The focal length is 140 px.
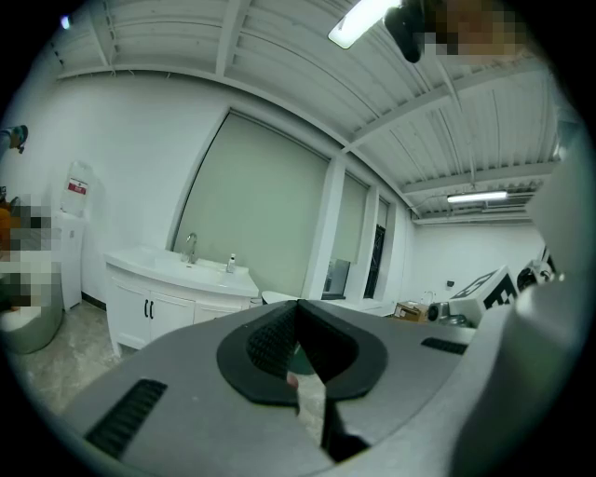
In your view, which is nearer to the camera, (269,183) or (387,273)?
(269,183)

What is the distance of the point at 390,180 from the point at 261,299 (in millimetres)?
2861

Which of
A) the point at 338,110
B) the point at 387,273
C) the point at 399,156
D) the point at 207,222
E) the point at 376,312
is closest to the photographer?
the point at 207,222

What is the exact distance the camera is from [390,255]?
2603 millimetres

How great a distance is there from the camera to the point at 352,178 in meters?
2.269

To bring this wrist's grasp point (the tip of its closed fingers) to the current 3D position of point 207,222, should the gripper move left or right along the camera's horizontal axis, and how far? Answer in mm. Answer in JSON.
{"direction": "left", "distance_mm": 890}

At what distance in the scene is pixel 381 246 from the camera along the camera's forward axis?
278.7 centimetres

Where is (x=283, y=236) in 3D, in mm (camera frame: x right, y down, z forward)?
(-147, 6, 1657)

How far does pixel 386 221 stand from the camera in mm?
2843

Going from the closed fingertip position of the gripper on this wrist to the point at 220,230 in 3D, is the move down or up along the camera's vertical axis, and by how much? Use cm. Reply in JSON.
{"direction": "up", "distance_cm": 10.5}

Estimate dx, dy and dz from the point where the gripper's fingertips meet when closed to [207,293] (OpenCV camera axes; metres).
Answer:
(-0.543, 0.299, 0.620)

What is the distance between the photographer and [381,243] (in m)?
2.788

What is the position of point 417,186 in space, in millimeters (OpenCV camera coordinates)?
(2443, -983, 2213)

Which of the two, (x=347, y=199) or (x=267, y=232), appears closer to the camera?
(x=267, y=232)

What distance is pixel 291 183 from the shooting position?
5.623 ft

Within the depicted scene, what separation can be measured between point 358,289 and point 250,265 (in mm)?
1781

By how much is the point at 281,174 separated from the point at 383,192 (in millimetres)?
2103

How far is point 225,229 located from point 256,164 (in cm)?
82.2

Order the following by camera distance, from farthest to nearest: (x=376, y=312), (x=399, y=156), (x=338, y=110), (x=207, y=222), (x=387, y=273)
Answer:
(x=387, y=273) > (x=376, y=312) > (x=399, y=156) > (x=338, y=110) > (x=207, y=222)

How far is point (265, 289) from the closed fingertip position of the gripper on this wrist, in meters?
1.584

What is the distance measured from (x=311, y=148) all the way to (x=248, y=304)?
204.2 cm

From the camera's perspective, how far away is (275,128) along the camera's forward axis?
61.49 inches

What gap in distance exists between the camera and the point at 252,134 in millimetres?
1458

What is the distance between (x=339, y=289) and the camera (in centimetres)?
235.2

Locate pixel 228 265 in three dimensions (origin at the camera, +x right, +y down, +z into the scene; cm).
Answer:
(-58.6, 25.7, 114.2)

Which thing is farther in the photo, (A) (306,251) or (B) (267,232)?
(A) (306,251)

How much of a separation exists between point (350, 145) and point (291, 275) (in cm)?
197.4
